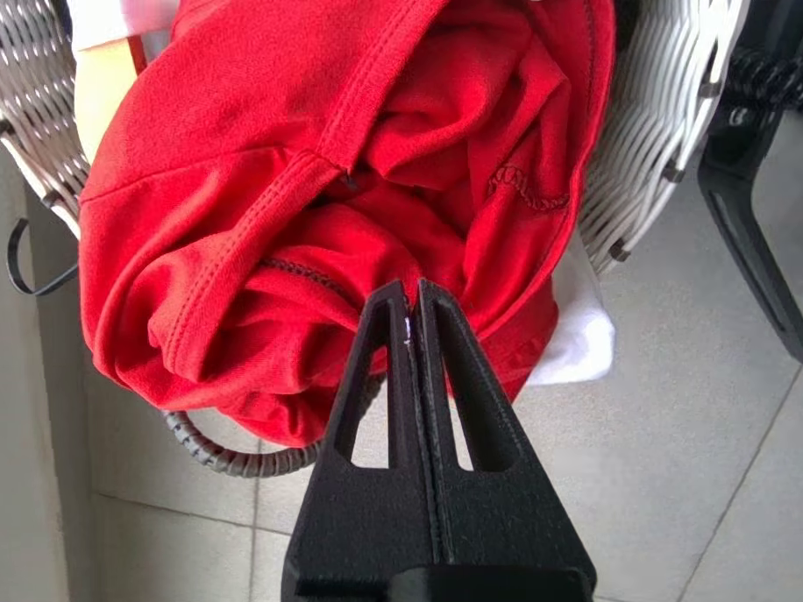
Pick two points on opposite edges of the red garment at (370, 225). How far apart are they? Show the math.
True size ≈ 18.7 cm
Endpoints: (81, 225), (574, 225)
Apparent size = 574 − 81 = 493 px
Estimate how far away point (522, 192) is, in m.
0.217
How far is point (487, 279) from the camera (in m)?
0.219
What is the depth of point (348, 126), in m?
0.197
